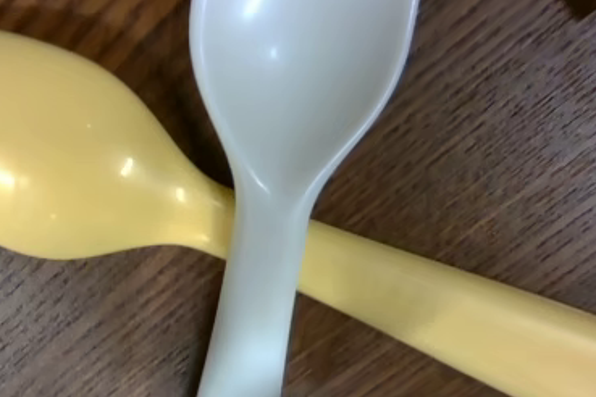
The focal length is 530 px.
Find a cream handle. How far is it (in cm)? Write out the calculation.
Position in the image: (577, 365)
Endpoints: (473, 376), (506, 287)
Span in the image = sqrt((506 - 473)**2 + (376 - 287)**2) = 95 px
Physical span ~ 1.8 cm
Distance from the camera = focal length * physical span / span in the image = 530 * 1.8 / 95 = 10.0 cm
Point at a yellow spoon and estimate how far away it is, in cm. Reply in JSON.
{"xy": [31, 147], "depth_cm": 8.1}
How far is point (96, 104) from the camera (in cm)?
8.2
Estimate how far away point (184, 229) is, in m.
0.09
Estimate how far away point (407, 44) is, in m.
0.08
